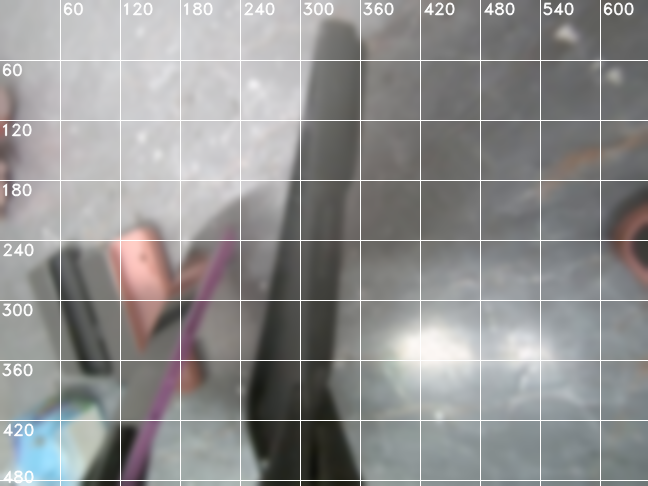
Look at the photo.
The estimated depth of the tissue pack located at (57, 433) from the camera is 31 centimetres.
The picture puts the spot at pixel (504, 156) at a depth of 13 centimetres.
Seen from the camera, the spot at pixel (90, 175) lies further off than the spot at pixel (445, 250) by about 13 centimetres.
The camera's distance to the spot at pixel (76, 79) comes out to 26 centimetres.
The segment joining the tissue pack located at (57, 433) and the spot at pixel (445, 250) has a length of 47 centimetres.
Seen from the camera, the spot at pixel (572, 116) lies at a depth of 12 centimetres.
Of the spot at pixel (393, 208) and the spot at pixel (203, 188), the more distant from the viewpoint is the spot at pixel (203, 188).
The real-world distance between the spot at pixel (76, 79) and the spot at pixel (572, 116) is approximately 39 centimetres.
